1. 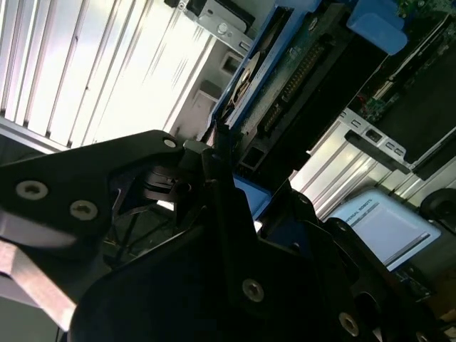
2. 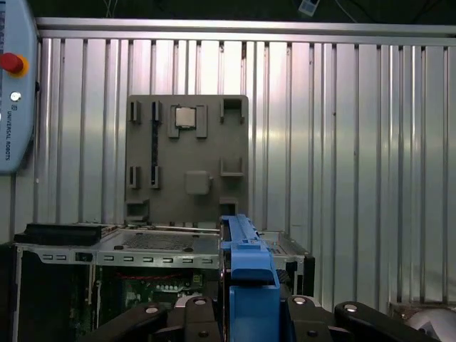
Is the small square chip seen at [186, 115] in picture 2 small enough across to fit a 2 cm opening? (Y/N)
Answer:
N
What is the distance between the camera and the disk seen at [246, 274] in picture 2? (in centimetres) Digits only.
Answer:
12.2
